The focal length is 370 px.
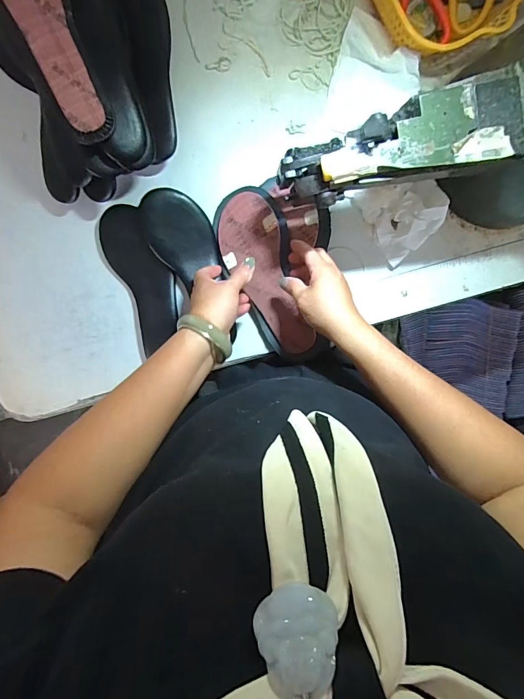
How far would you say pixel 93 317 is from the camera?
21.46 inches

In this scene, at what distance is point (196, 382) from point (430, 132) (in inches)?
13.40

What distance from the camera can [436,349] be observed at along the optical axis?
116.6cm

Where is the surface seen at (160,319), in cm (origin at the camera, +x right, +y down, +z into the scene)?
(-14.7, -4.3, 54.1)

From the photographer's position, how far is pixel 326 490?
0.608ft

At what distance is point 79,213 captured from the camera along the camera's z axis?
0.516 meters

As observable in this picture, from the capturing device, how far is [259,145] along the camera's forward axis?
52.4 cm

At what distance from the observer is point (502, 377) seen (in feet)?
3.579

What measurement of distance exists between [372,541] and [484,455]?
23.4 centimetres

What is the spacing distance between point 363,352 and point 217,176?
1.079ft

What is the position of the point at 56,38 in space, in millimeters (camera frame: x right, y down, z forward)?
(-203, -307, 367)

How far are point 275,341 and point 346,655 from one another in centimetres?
42.1

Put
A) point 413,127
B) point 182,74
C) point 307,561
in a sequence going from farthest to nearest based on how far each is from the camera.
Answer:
point 182,74 > point 413,127 > point 307,561

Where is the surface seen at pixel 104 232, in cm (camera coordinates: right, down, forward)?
(-21.7, -16.1, 51.1)

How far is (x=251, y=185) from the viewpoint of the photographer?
0.516 meters

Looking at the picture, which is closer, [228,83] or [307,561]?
[307,561]

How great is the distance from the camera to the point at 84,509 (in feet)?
0.994

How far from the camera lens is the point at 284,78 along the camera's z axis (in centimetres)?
50.8

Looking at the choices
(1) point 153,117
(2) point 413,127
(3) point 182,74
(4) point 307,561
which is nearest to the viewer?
(4) point 307,561

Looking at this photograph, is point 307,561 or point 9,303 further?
point 9,303

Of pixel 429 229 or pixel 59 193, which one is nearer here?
pixel 59 193

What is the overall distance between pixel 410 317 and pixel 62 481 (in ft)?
4.003

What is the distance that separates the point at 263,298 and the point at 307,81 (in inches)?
11.82
